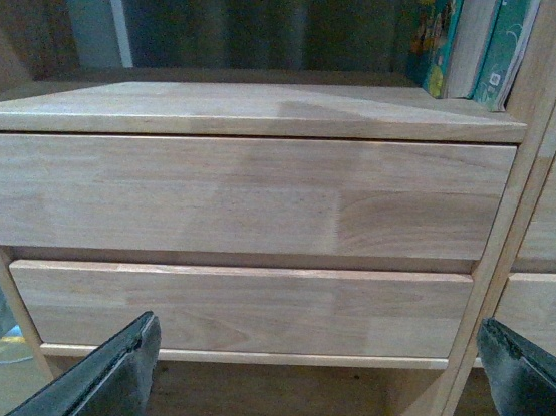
What planar nudge makes the fingers point straight at the teal book @ [495, 70], in inches? Digits only. Count left and up as positive.
-8.3, 0.8
By how much should the gripper move forward to bring its tips level with the teal book @ [495, 70], in inches? Digits only.
14.4
